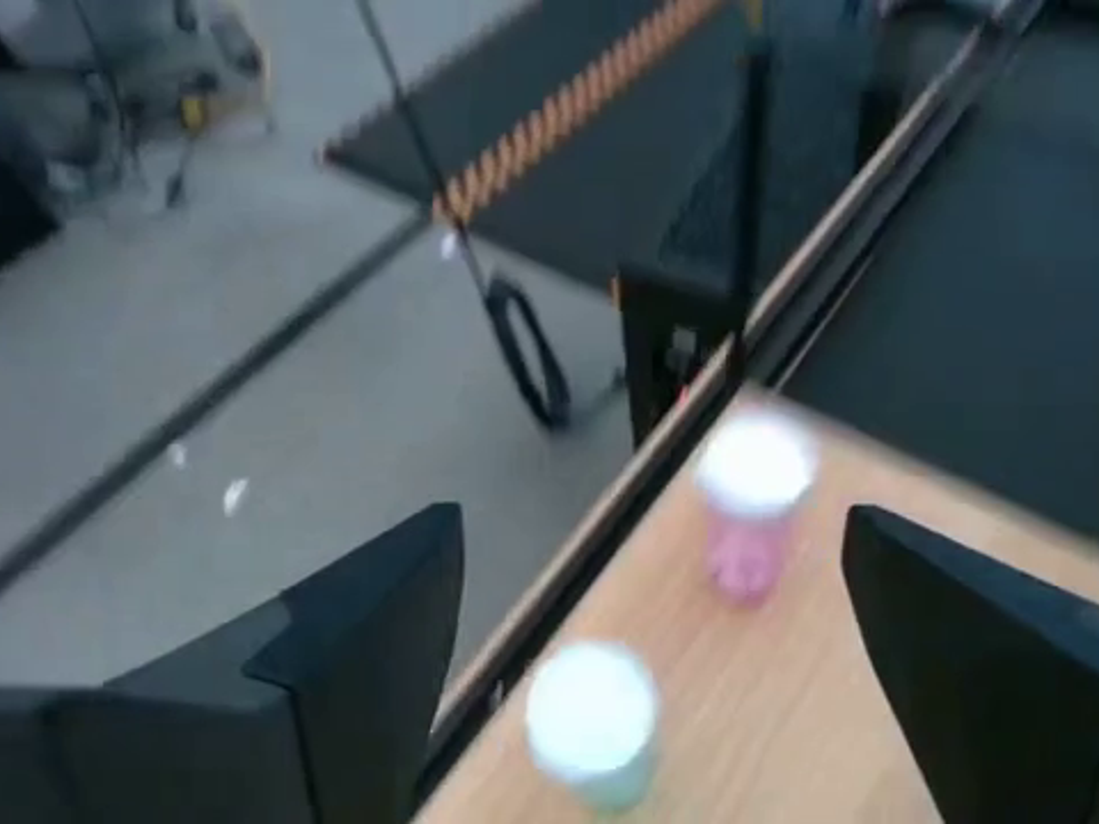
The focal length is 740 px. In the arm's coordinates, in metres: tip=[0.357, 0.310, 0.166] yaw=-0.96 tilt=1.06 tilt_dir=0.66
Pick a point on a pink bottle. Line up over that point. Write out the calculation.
Pink bottle: pixel (749, 509)
Spot straight below the gripper: (667, 764)
Offset right in the image ≈ 0.023 m
Offset up in the image ≈ 0.038 m
Image right, in the arm's axes = (cos(yaw), sin(yaw)) = (cos(-0.96), sin(-0.96)) = (0.574, -0.819)
Image up, in the arm's axes = (-sin(yaw), cos(yaw)) = (0.819, 0.574)
Move = offset right × image right + offset up × image up = 0.023 × (0.574, -0.819) + 0.038 × (0.819, 0.574) = (0.044, 0.003) m
Target = tip + move = (0.357, 0.310) + (0.044, 0.003) = (0.401, 0.313) m
Length of the move = √(0.044² + 0.003²) = 0.044 m
Lined up already (within 0.02 m)? 0.044 ≥ 0.02, so no
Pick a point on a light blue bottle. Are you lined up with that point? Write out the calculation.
Light blue bottle: pixel (591, 715)
Spot straight below the gripper: (667, 764)
Offset right in the image ≈ -0.014 m
Offset up in the image ≈ -0.006 m (measured in the arm's xy plane; from this camera angle, the point appears above the landing spot)
Image right, in the arm's axes = (cos(yaw), sin(yaw)) = (cos(-0.96), sin(-0.96)) = (0.574, -0.819)
Image up, in the arm's axes = (-sin(yaw), cos(yaw)) = (0.819, 0.574)
Move = offset right × image right + offset up × image up = -0.014 × (0.574, -0.819) + (-0.006) × (0.819, 0.574) = (-0.013, 0.008) m
Target = tip + move = (0.357, 0.310) + (-0.013, 0.008) = (0.344, 0.318) m
Length of the move = √((-0.013)² + 0.008²) = 0.015 m
Lined up (within 0.02 m)? 0.015 < 0.02, so yes
